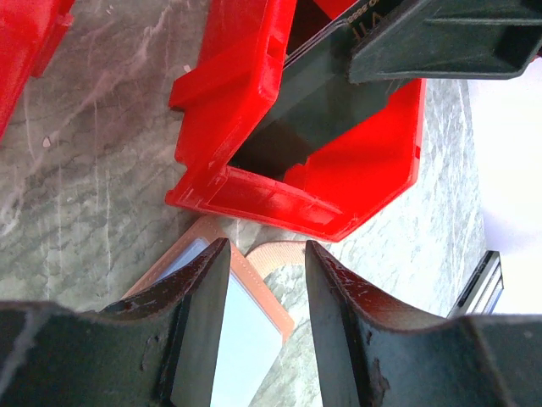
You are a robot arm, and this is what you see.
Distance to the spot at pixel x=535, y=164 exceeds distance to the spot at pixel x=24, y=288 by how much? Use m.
About 0.343 meters.
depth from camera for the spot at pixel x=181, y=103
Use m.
About 0.160 meters.
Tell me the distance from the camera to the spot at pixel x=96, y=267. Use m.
About 0.149 meters.
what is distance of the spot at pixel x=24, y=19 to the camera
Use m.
About 0.068 meters.
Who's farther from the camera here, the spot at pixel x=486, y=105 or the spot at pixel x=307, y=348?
The spot at pixel x=486, y=105.
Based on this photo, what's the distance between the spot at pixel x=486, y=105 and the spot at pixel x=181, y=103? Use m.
About 0.481 meters.
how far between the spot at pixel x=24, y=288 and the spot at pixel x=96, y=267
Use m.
About 0.027 meters.
